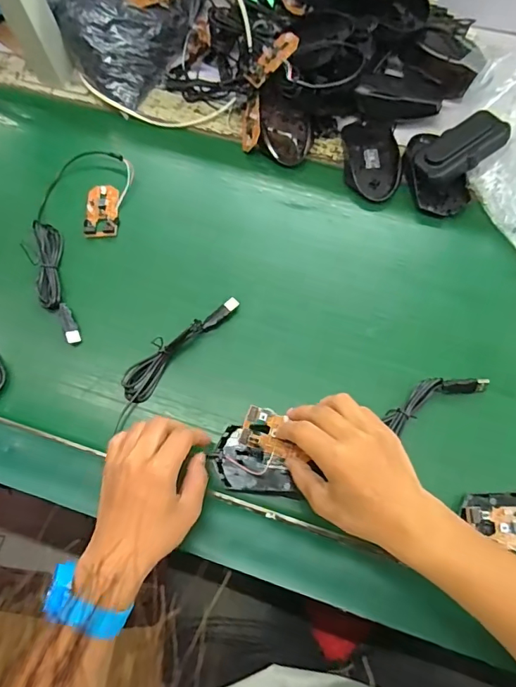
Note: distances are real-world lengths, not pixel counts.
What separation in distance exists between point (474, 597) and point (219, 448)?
24.0 cm

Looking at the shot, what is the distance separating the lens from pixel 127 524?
35.3cm

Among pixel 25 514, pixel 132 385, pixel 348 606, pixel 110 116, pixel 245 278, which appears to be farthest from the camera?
pixel 25 514

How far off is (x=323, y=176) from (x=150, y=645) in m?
0.573

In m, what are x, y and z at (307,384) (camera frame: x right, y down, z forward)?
(0.051, 0.042, 0.473)

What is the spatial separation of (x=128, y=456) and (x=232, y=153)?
389mm

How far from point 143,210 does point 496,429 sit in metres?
0.458

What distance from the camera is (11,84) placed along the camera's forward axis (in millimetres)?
646

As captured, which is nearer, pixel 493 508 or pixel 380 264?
pixel 493 508

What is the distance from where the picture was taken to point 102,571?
13.49 inches

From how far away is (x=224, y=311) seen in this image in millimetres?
495

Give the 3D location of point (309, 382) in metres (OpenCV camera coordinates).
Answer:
(0.053, 0.040, 0.474)

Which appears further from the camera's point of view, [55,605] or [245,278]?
[245,278]

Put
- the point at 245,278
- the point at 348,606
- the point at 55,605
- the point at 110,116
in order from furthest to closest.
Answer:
the point at 110,116 → the point at 245,278 → the point at 348,606 → the point at 55,605

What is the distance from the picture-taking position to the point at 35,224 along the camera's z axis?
545mm

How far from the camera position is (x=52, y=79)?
2.077 ft

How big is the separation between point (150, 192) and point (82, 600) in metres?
0.430

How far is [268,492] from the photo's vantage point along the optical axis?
424 mm

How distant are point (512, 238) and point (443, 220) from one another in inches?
2.99

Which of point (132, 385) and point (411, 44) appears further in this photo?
point (411, 44)

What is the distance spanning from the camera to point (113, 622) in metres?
0.335

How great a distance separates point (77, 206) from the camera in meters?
0.558

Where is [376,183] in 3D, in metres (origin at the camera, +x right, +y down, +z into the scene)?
(0.141, -0.189, 0.554)
